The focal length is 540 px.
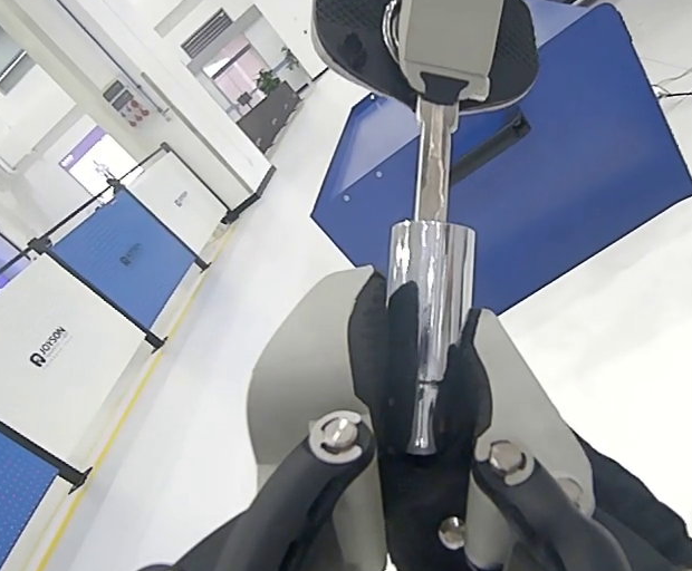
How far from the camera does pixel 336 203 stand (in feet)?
2.18

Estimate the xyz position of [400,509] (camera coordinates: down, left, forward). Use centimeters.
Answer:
(4.6, -1.1, 10.6)

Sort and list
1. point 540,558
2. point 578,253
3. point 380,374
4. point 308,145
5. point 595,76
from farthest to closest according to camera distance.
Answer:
point 308,145, point 578,253, point 595,76, point 380,374, point 540,558

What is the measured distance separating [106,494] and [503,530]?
331.6 cm

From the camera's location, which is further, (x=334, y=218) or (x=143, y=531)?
(x=143, y=531)

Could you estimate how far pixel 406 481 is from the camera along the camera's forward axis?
107 mm

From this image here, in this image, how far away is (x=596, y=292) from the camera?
53.9 centimetres

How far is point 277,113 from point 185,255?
9.924 feet

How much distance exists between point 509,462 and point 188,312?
509.1 centimetres

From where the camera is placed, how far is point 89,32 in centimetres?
543.9

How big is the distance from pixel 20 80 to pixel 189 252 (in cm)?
238.8

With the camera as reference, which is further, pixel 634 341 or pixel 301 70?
pixel 301 70

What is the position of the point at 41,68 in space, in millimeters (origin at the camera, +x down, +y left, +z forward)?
(-2024, 2829, 5461)

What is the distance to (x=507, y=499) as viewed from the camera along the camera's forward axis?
77 mm

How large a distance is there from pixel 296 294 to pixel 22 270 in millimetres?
2104

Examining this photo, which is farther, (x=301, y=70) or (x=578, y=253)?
(x=301, y=70)

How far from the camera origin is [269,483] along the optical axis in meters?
0.08

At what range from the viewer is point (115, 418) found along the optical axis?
3855 mm

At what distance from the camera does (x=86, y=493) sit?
10.337 ft

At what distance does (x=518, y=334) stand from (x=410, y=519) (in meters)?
0.51

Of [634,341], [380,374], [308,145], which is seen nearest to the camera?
[380,374]

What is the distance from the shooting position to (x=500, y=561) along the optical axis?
0.08 meters

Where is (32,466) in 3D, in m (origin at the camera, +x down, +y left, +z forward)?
(1.027, 1.768, 3.174)
